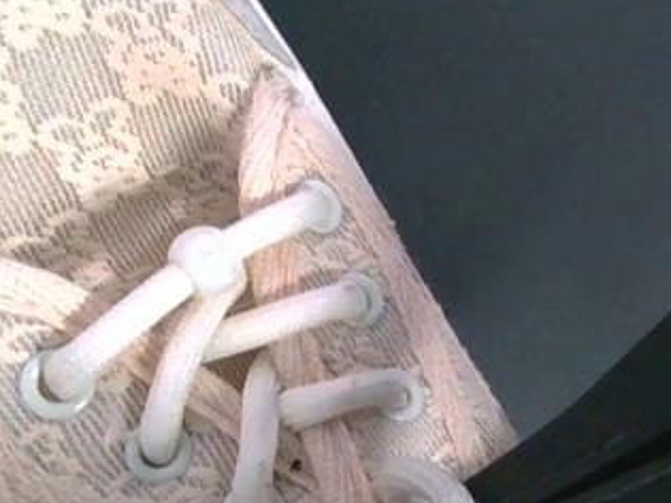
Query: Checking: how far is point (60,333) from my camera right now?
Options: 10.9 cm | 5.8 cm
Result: 10.9 cm
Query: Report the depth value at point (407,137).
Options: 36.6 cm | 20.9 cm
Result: 20.9 cm
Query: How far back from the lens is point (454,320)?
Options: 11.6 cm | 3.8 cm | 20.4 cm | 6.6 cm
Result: 20.4 cm
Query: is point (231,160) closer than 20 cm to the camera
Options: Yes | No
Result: Yes
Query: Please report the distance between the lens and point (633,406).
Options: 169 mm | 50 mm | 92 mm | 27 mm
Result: 92 mm
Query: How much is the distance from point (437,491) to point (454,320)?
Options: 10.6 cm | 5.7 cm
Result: 10.6 cm
